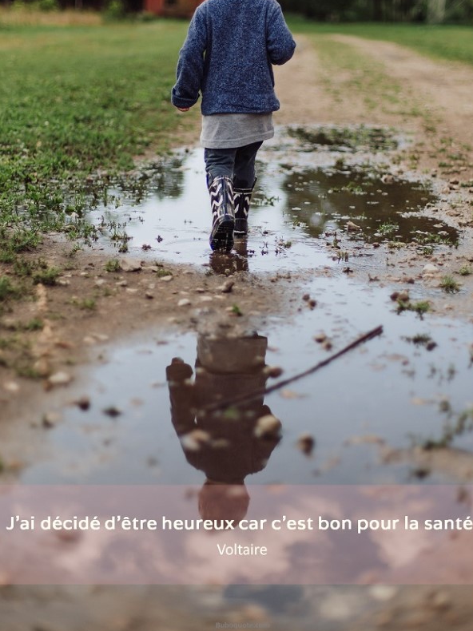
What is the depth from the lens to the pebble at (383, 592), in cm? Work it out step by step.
Edge pixels: (369, 591), (397, 593)
Actual size across the view ~ 8.0 cm
Size in the image = sqrt((397 - 369)**2 + (593 - 591)**2) = 28 px
Focal length ~ 830 px
Depth = focal length * actual size / size in the image = 830 * 8.0 / 28 = 237.1 cm
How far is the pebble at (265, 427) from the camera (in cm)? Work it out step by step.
Edge pixels: (254, 426), (281, 426)
Actual size across the view ~ 10.7 cm
Size in the image = 281 - 254 = 27 px
Depth = focal length * actual size / size in the image = 830 * 10.7 / 27 = 328.9 cm
